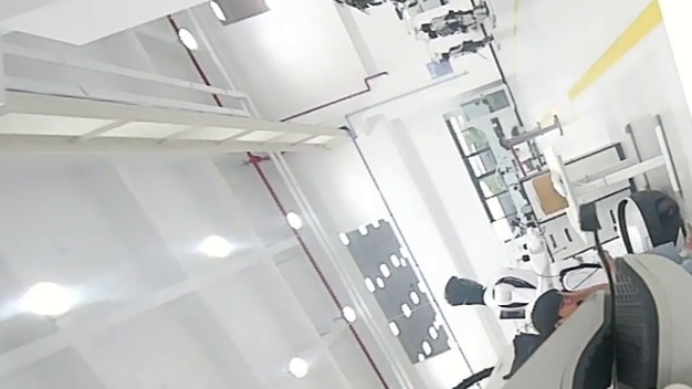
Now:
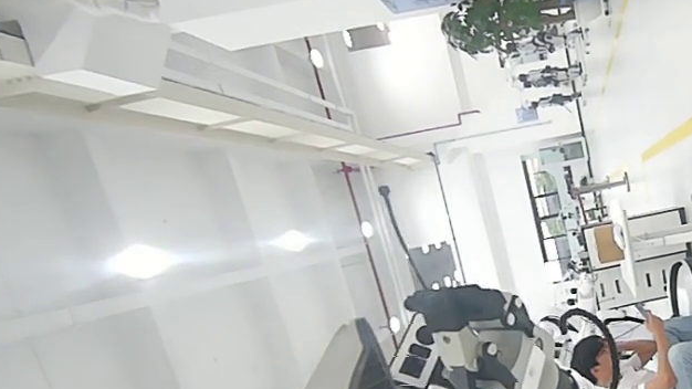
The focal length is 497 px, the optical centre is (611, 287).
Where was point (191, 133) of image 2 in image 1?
[61, 147]
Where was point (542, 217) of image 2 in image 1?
[479, 176]
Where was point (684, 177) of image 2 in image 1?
[615, 110]
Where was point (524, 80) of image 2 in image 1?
[428, 30]
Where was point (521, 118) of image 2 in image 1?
[434, 74]
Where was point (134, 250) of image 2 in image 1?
[36, 288]
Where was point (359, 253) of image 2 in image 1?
[292, 247]
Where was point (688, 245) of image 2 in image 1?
[630, 181]
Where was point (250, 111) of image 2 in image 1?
[123, 111]
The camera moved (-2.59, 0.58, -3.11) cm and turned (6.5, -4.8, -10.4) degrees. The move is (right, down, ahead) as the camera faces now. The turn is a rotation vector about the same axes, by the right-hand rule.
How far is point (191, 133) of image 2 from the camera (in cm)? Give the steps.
In image 1: (61, 147)
Lens distortion: small
With the camera's turn undone = (61, 147) rotated by (-6.5, 4.8, 10.4) degrees = (186, 132)
Disparity in x = 186 - 191 = -5 px, too small to triangulate
Depth by eye ≈ 474.3 cm
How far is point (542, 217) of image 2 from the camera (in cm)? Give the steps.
In image 1: (479, 176)
Lens distortion: small
With the camera's turn undone = (479, 176) rotated by (-6.5, 4.8, 10.4) degrees = (541, 218)
Disparity in x = 541 - 542 = -1 px, too small to triangulate
Depth by eye ≈ 671.3 cm
